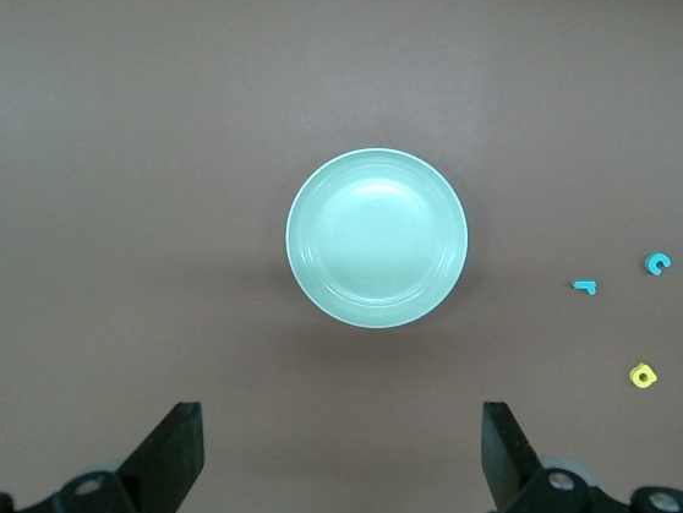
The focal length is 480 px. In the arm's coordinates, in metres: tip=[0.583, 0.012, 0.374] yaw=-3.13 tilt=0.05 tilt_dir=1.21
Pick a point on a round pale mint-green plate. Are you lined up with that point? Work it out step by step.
Round pale mint-green plate: pixel (376, 234)
Going straight down, the gripper lands at: (371, 241)
Gap right in the picture ≈ 0.006 m
Gap up in the picture ≈ 0.008 m
Picture right, in the arm's axes = (cos(yaw), sin(yaw)) = (cos(-3.13), sin(-3.13)) = (-1.000, -0.012)
Picture up, in the arm's axes = (-sin(yaw), cos(yaw)) = (0.012, -1.000)
Move = gap right * picture right + gap up * picture up = 0.006 * (-1.000, -0.012) + 0.008 * (0.012, -1.000) = (-0.006, -0.008) m
Goal = tip + move = (0.583, 0.012) + (-0.006, -0.008) = (0.577, 0.004) m
Length of the move = sqrt((-0.006)^2 + (-0.008)^2) = 0.010 m
Lined up (within 0.02 m)? 0.010 < 0.02, so yes
